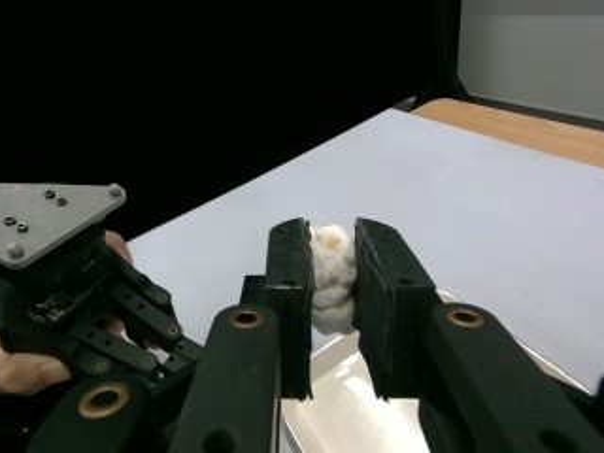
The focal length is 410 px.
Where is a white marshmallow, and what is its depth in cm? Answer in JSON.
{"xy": [331, 274], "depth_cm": 9.6}
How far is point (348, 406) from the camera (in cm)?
27.3
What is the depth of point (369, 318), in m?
0.09
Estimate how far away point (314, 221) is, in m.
0.46
